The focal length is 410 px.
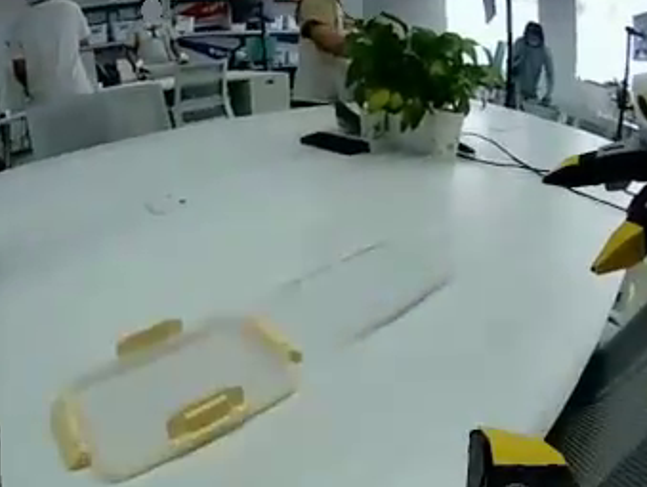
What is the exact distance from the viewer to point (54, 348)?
1.007ft

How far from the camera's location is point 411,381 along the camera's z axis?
0.315 metres

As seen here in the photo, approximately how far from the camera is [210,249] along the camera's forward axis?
490mm

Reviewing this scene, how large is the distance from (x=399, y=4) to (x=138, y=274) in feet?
23.146

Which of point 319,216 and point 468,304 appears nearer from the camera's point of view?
point 468,304

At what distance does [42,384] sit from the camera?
26.6 centimetres

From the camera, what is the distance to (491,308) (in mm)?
406

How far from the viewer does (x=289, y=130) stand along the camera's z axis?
1.098m

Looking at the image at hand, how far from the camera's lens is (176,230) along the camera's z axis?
533 mm

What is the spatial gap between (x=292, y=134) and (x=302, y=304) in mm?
735

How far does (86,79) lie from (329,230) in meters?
2.402

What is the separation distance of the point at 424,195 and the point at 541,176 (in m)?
0.382

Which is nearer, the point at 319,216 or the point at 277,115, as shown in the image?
the point at 319,216

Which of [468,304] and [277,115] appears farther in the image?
[277,115]

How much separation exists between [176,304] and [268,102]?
332.7 centimetres

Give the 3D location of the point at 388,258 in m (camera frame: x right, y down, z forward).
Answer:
(0.079, 0.018, 0.489)

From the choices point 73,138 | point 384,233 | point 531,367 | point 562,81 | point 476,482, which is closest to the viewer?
point 476,482

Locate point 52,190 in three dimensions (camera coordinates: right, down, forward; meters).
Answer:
(-0.544, -0.112, 0.683)

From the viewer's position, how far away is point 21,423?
22.7cm

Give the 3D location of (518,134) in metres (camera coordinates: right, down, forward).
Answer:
(0.674, -0.355, 1.222)

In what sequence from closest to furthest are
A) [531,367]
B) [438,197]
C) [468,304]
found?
1. [531,367]
2. [468,304]
3. [438,197]

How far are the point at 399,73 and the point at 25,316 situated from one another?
82.3 centimetres

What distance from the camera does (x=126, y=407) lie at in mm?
264
